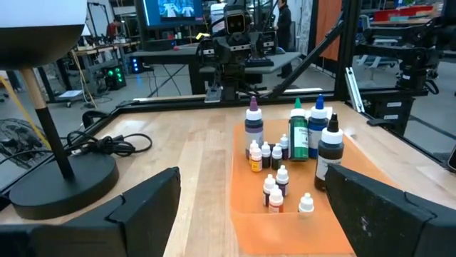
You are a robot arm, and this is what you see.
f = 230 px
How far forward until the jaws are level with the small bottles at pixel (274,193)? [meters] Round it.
0.16 m
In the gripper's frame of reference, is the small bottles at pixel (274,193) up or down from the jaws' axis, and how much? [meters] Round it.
0.12 m down
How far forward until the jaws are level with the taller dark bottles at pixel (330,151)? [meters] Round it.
0.20 m
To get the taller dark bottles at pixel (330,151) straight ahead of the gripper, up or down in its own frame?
Down
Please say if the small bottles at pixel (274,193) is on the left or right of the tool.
Right
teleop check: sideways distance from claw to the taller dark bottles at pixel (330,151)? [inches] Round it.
5 in to the right
